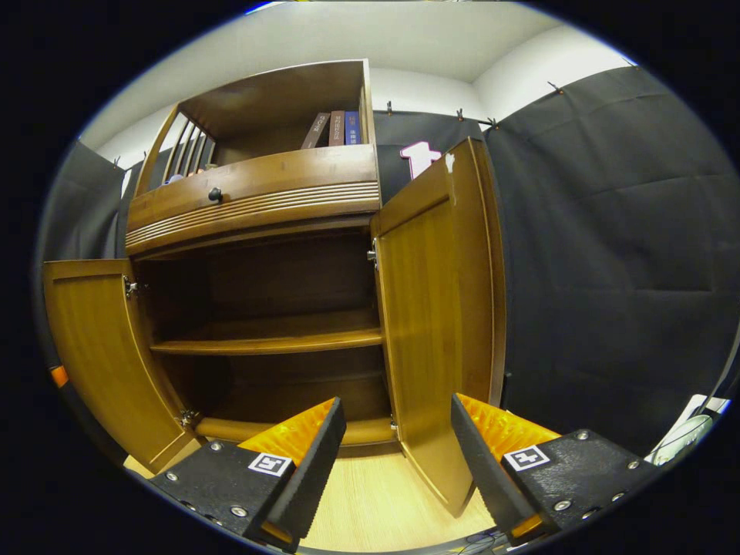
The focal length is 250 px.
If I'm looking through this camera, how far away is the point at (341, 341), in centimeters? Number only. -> 43.1
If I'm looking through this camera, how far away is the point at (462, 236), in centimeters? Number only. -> 14.9
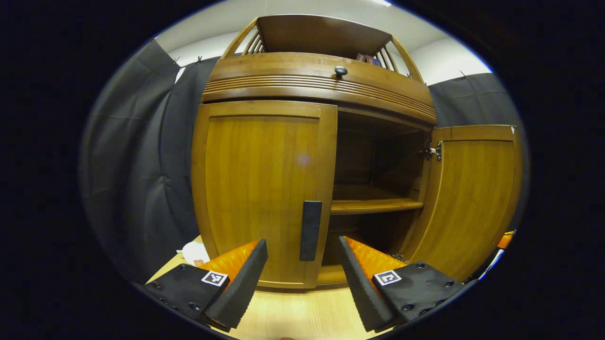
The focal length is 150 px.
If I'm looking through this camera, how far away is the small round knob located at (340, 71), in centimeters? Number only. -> 22.5
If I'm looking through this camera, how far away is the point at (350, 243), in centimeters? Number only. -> 12.3
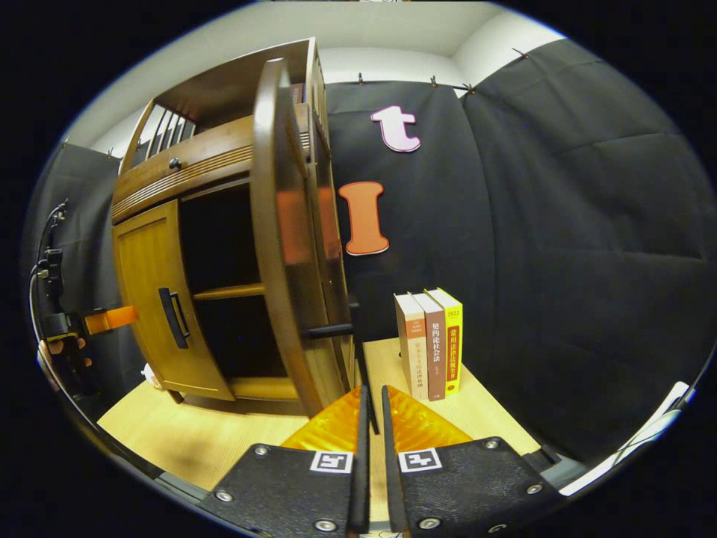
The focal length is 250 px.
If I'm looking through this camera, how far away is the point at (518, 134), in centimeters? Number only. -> 71.9
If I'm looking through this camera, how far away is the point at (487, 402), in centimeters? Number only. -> 44.6
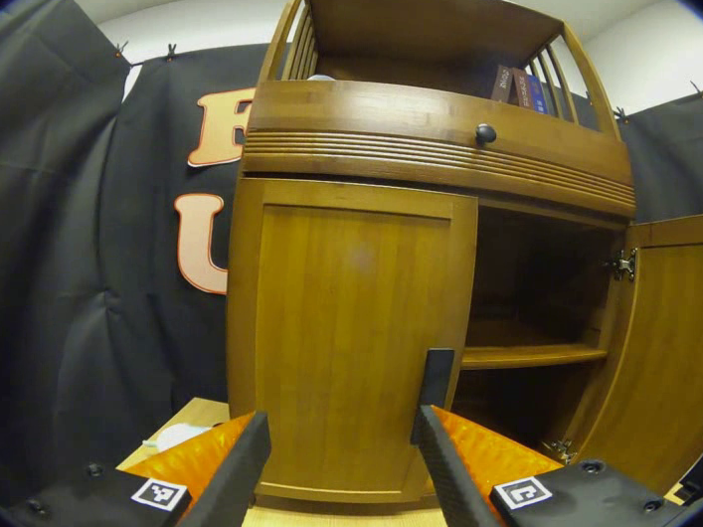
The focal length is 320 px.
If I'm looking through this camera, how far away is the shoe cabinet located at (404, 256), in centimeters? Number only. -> 34.1
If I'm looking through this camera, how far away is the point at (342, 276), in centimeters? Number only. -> 34.1
